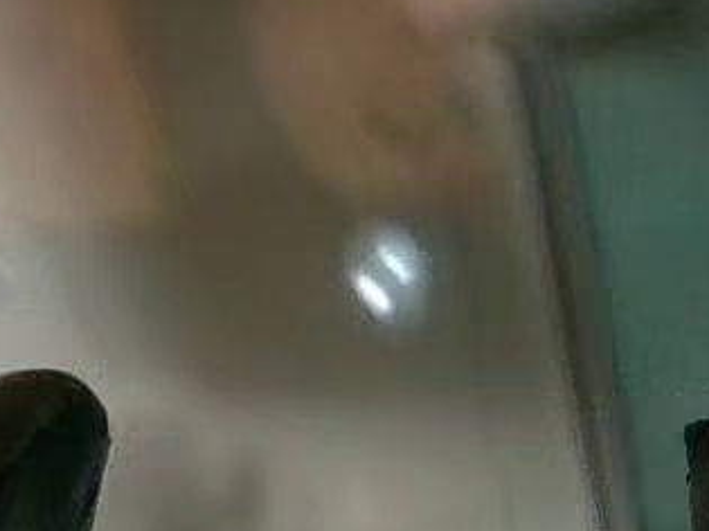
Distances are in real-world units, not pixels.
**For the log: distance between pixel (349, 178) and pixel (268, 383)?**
approx. 211 mm

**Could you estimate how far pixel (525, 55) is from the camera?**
approx. 988 mm

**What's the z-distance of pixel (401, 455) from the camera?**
approx. 854 mm

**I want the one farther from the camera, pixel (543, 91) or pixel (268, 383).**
pixel (543, 91)

